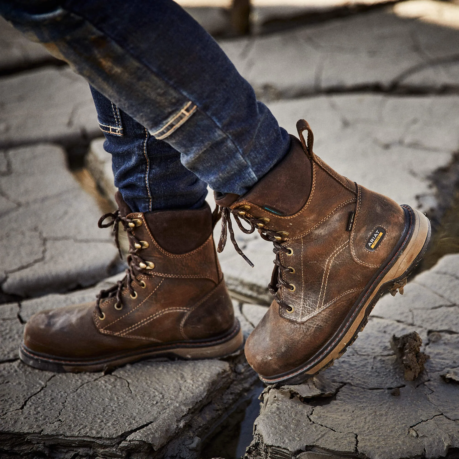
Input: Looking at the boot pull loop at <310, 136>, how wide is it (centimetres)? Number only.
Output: 1.7
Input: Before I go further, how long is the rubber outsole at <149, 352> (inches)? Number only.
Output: 12.5
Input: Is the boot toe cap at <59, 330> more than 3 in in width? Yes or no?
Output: yes
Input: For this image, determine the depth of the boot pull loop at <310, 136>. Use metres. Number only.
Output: 0.839
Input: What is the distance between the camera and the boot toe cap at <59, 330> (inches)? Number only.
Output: 40.0
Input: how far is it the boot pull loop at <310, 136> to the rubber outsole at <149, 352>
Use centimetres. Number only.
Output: 40.5
